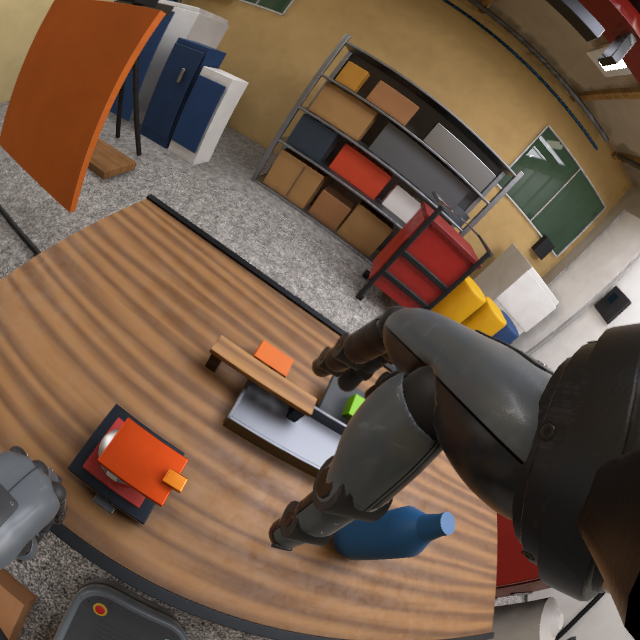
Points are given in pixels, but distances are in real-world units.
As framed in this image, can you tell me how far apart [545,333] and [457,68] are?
4079 millimetres

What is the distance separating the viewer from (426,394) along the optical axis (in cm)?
7.9

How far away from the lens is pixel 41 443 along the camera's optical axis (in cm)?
30.1

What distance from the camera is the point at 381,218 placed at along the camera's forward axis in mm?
3303

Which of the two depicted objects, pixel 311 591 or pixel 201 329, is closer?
pixel 311 591

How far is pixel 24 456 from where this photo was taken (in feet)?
0.43

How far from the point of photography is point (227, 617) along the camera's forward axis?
0.29 m

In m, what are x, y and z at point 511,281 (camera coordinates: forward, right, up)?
(3.459, 2.621, 0.527)

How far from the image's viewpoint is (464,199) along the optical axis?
10.337ft

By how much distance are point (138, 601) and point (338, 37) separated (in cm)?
577.8

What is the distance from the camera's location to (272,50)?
10.741 ft

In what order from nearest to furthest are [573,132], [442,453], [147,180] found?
1. [442,453]
2. [147,180]
3. [573,132]

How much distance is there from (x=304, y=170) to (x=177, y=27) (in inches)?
97.46

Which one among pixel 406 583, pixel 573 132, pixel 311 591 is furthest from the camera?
pixel 573 132

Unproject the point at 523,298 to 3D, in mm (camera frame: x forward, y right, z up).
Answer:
(3434, 2815, 297)

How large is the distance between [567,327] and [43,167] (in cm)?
539.2

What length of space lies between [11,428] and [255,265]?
2.10m

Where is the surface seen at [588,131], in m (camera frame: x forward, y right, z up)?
(2.597, 4.230, 2.970)

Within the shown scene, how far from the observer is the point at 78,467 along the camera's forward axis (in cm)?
27.0

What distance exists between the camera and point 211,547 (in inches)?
14.56

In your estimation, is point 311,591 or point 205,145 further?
point 205,145

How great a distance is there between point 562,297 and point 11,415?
526.9cm

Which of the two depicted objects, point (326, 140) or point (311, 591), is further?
point (326, 140)
